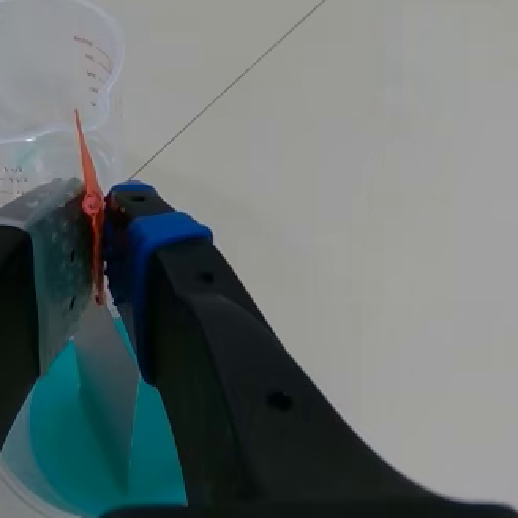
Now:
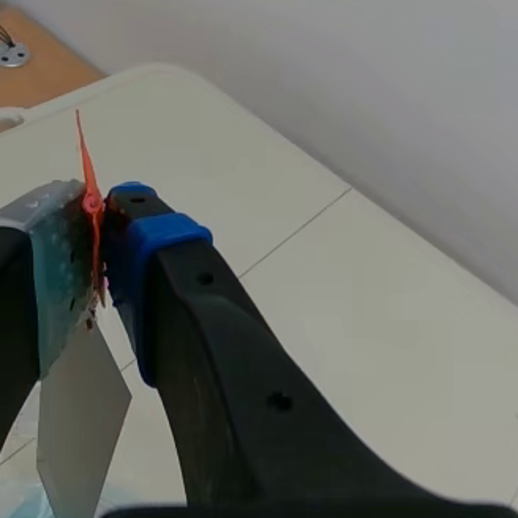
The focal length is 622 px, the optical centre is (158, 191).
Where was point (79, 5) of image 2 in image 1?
out of view
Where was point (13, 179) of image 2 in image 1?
out of view
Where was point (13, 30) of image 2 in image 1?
out of view
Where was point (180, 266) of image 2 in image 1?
on the gripper
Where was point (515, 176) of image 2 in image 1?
out of view
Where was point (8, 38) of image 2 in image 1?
out of view
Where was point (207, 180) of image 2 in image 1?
out of view
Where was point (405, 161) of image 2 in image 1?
out of view
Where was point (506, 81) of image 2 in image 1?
out of view
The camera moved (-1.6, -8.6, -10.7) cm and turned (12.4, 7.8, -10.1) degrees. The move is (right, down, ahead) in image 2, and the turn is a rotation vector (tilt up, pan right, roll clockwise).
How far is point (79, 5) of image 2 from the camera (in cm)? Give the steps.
Same point in image 1: out of view, so can't triangulate
Depth by eye ≈ 101.7 cm
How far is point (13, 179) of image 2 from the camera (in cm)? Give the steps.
Same point in image 1: out of view, so can't triangulate
Depth by eye ≈ 55.5 cm
